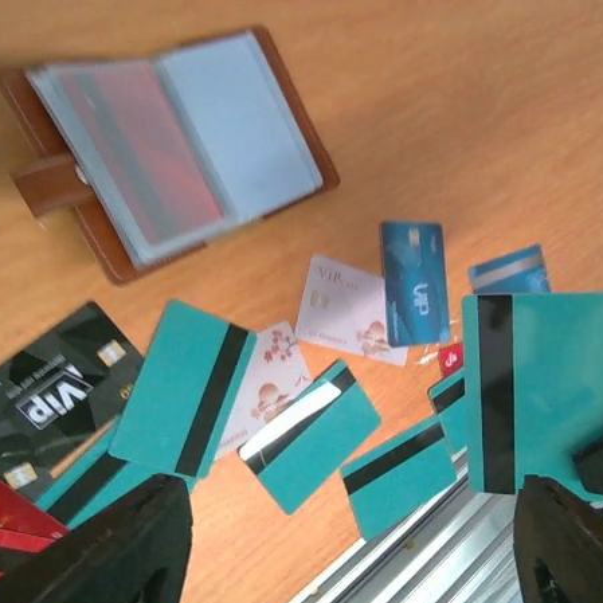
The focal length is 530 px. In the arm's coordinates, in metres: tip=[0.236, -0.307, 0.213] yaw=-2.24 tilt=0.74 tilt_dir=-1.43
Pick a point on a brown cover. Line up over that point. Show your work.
Brown cover: at (50, 184)
Going straight down, the gripper lands at: (143, 400)
Offset right in the picture ≈ -0.046 m
Offset up in the picture ≈ 0.096 m
Picture right, in the arm's axes = (cos(yaw), sin(yaw)) = (cos(-2.24), sin(-2.24)) = (-0.620, -0.784)
Picture up, in the arm's axes = (-sin(yaw), cos(yaw)) = (0.784, -0.620)
Move = offset right × picture right + offset up × picture up = -0.046 × (-0.620, -0.784) + 0.096 × (0.784, -0.620) = (0.104, -0.023) m
New position = tip + move = (0.236, -0.307) + (0.104, -0.023) = (0.340, -0.330) m
Length of the move = √(0.104² + (-0.023)²) = 0.107 m
Already lined up (within 0.02 m)? 0.107 ≥ 0.02, so no
